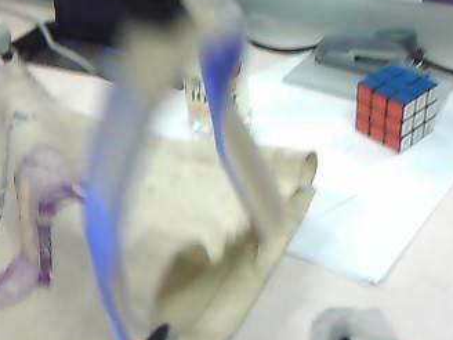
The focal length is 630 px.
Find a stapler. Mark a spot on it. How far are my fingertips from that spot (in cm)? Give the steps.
Where the fingertips would meet: pixel (251, 331), depth ≈ 9.6 cm
Stapler: pixel (359, 53), depth ≈ 73.5 cm
Ahead = object depth - fingertip depth = 73.5 - 9.6 = 63.9 cm
Right of the fingertips ≈ 6.7 cm
Down from the fingertips ≈ -7.6 cm
Total distance = √(ahead² + right² + down²) = √(63.9² + 6.7² + (-7.6)²) = 64.7 cm
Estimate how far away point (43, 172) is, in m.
0.52
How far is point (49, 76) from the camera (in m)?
0.74
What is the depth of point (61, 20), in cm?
85.0
